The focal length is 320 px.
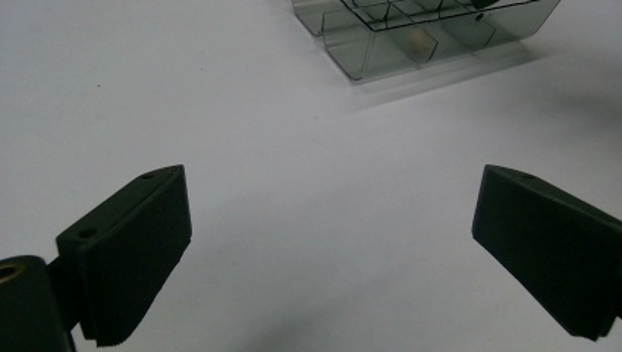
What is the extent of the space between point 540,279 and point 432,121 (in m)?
0.153

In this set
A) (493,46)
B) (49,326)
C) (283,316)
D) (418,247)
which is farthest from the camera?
(493,46)

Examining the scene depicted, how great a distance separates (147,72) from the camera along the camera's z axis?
0.712ft

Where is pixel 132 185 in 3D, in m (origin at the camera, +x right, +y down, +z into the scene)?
(-0.045, 0.002, 0.079)

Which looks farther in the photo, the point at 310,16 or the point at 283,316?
the point at 310,16

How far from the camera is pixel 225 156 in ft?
0.597

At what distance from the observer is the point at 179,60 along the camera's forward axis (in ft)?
0.747

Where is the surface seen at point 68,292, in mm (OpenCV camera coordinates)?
(-44, 21, 57)

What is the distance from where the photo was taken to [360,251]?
6.13 inches

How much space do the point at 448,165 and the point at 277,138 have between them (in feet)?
0.344

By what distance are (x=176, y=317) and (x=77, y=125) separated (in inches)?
5.18

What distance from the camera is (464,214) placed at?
0.174 meters

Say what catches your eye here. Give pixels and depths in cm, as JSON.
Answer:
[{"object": "box", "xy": [410, 34], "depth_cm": 20.5}]

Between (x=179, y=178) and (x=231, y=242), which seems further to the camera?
(x=231, y=242)

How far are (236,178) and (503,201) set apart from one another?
0.419ft

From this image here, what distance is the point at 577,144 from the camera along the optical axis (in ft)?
0.706

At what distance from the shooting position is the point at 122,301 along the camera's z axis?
0.212 ft

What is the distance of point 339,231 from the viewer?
0.161m
